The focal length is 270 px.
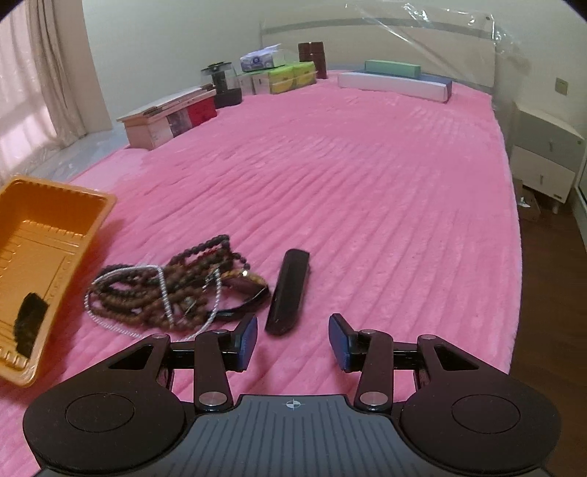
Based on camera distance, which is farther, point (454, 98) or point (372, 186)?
point (454, 98)

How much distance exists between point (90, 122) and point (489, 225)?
1969mm

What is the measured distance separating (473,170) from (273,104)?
55.8cm

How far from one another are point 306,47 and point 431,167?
979mm

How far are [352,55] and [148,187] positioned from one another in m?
1.61

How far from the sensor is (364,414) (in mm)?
52

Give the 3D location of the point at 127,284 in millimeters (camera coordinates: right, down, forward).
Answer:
(-167, 31, 239)

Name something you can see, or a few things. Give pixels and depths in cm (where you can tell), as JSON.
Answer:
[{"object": "dark jar", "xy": [220, 79], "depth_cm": 72.2}, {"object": "nightstand", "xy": [547, 158]}, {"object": "tray", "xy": [73, 217], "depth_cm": 29.7}, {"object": "long black case", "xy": [288, 292], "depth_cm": 20.0}]

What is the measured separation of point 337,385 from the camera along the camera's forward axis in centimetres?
15.6

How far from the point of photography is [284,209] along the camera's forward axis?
0.980ft

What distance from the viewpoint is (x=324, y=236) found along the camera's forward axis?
0.852ft

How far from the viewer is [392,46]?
1187 mm

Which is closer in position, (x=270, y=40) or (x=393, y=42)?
(x=393, y=42)

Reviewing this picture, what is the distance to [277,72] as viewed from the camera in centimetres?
75.8

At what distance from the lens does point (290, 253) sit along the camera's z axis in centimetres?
22.8

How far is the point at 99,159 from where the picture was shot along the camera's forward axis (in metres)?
0.65

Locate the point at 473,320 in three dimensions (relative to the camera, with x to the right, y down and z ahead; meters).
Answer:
(0.137, 0.051, 0.172)

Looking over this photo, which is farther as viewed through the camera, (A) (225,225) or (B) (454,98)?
(B) (454,98)
